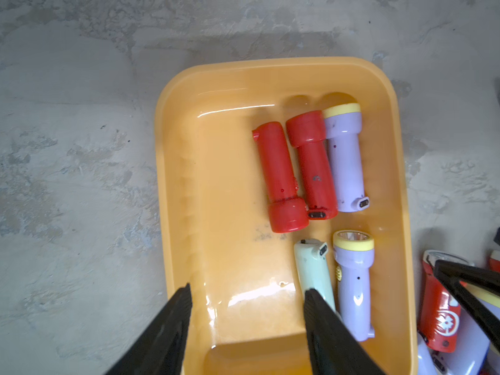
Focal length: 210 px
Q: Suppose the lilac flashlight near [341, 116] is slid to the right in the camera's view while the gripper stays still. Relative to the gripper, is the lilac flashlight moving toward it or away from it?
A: away from it
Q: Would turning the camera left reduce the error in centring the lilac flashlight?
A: no
